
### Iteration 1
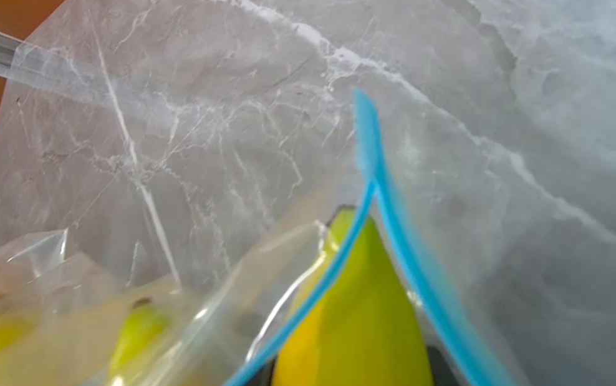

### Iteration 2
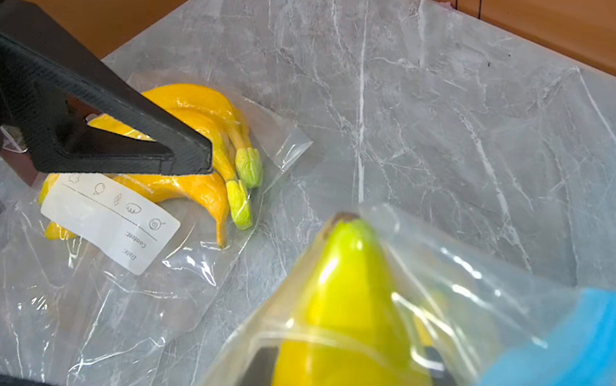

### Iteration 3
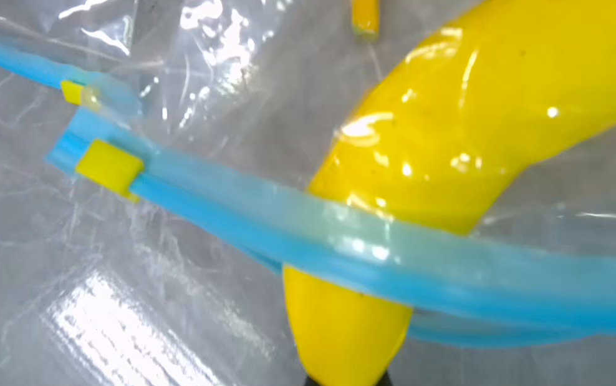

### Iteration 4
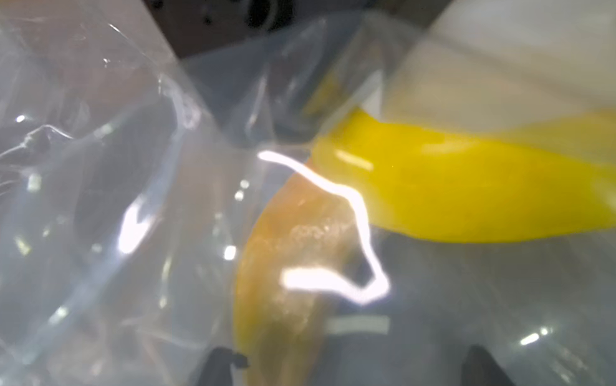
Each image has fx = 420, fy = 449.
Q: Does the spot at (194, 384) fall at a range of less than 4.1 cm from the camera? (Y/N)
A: N
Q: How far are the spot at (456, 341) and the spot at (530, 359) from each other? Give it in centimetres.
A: approximately 1.9 cm
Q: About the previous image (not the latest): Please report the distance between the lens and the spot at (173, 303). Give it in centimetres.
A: approximately 15.4 cm
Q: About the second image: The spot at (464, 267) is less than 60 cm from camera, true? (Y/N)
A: Y
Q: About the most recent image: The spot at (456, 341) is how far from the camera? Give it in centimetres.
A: approximately 11.7 cm
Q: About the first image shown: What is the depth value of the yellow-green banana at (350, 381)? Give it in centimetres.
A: approximately 7.6 cm
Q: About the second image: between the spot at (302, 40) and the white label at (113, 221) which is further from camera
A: the spot at (302, 40)
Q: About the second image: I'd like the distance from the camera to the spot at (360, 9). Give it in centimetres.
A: approximately 54.4 cm
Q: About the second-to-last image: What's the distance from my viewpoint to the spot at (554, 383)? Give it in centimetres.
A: approximately 13.7 cm
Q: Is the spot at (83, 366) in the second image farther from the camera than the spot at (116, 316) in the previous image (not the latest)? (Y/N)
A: Y
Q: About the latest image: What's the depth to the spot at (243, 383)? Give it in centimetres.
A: approximately 12.6 cm
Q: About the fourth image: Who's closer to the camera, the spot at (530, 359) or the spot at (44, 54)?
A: the spot at (530, 359)
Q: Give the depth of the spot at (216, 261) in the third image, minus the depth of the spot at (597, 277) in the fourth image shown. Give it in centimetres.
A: 4.4 cm
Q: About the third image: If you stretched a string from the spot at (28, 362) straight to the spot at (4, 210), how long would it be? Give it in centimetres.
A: approximately 5.0 cm
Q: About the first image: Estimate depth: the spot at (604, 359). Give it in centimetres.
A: approximately 9.7 cm
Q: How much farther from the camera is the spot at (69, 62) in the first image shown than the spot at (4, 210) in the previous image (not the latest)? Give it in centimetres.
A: 25.4 cm
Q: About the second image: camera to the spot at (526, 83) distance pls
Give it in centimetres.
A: approximately 42.1 cm
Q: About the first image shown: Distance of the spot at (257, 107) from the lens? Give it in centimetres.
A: approximately 20.4 cm
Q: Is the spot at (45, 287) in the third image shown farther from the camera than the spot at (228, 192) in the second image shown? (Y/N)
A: N
